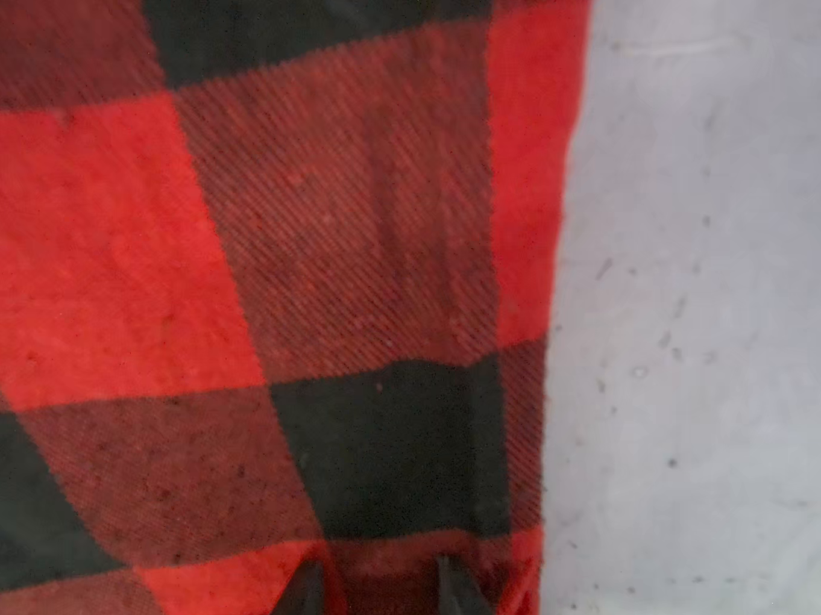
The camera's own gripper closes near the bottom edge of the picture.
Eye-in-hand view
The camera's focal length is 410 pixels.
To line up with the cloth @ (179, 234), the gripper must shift left.
